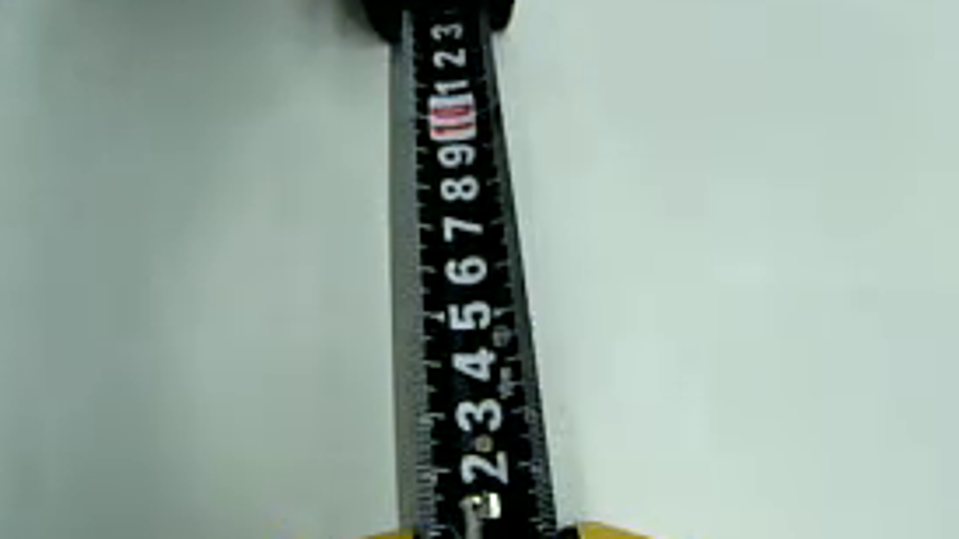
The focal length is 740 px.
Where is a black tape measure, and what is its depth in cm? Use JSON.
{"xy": [481, 491], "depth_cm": 12.0}
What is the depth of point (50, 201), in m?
0.161
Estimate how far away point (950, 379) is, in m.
0.129
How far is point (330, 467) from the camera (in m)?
0.126
